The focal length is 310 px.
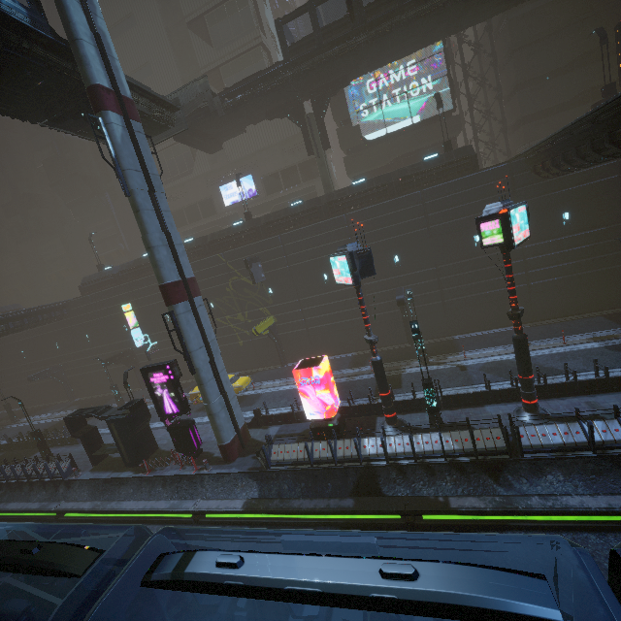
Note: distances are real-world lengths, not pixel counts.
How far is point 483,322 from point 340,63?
23.5 metres

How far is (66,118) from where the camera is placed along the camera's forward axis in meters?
15.6

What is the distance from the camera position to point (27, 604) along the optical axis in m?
7.99

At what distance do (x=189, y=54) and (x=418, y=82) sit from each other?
98.5ft

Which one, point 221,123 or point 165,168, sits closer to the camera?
point 221,123

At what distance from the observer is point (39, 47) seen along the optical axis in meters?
12.8

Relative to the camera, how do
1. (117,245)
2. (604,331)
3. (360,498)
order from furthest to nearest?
(117,245) → (604,331) → (360,498)

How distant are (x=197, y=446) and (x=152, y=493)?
10.7ft

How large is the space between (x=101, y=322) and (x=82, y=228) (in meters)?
25.3

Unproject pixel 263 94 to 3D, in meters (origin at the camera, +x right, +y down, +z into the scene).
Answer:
(-3.91, -17.94, 25.80)

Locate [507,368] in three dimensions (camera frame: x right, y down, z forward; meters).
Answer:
(11.80, 3.45, 18.56)

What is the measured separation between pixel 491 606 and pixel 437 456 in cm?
1026

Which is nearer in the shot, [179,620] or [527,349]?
[179,620]

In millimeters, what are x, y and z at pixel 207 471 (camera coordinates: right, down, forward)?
(-5616, 8728, 16875)

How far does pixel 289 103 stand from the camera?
27875 millimetres

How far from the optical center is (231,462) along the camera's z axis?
672 inches

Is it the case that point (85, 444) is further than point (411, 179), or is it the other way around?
point (411, 179)

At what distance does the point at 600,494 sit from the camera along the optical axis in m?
10.2

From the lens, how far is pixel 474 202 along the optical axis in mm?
22844

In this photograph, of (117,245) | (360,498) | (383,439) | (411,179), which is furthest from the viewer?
(117,245)

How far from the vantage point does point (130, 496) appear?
17.9 metres

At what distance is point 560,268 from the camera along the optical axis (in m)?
22.5

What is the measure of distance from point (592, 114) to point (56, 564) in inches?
902
